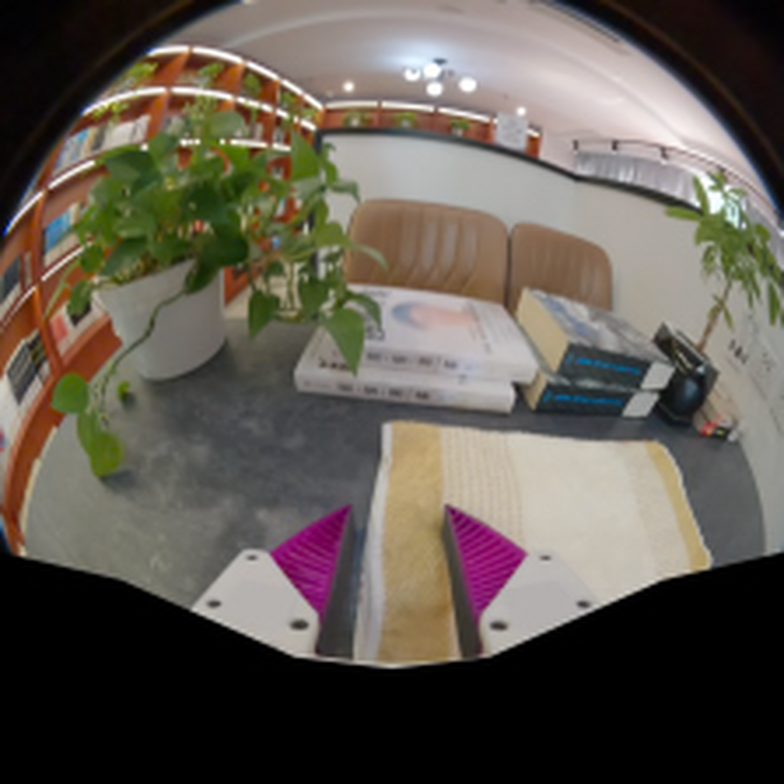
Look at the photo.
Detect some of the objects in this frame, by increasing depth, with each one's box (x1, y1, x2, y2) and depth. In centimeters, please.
- thick black book: [518, 290, 676, 388]; 25.2 cm
- white book: [294, 329, 514, 413]; 27.9 cm
- white book: [350, 284, 539, 385]; 30.2 cm
- brown leather chair: [346, 200, 508, 304]; 69.1 cm
- brown leather chair: [508, 224, 612, 315]; 76.7 cm

